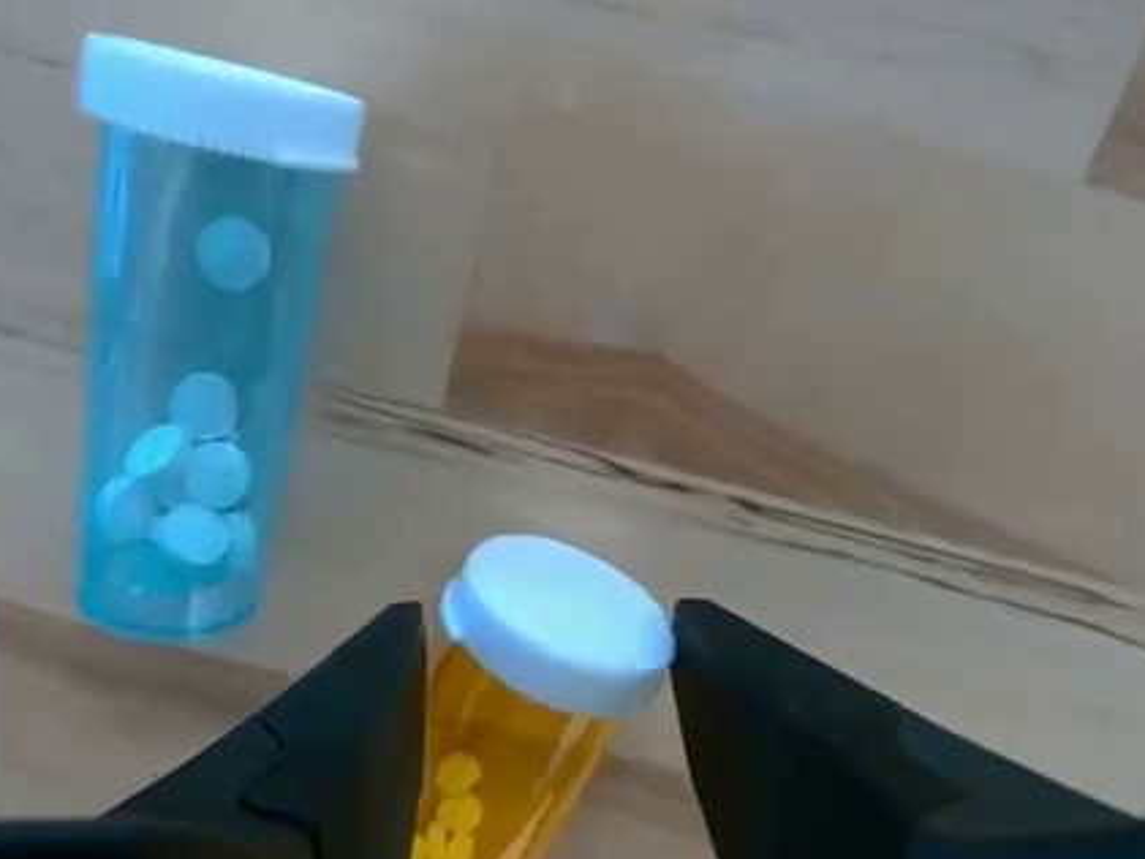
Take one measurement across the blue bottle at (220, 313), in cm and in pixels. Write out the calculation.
Physical size ≈ 6.4 cm
Endpoints: (220, 61), (220, 632)
Size in pixels = 632 - 61 = 571 px
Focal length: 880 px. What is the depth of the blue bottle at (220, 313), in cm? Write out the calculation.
Distance from the camera = focal length * physical size / size in pixels = 880 * 6.4 / 571 = 9.9 cm
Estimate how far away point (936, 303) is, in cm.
10.2
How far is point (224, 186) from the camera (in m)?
0.090
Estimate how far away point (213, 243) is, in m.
0.093
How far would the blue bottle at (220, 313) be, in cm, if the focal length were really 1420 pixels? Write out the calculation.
Distance from the camera = focal length * physical size / size in pixels = 1420 * 6.4 / 571 = 15.9 cm
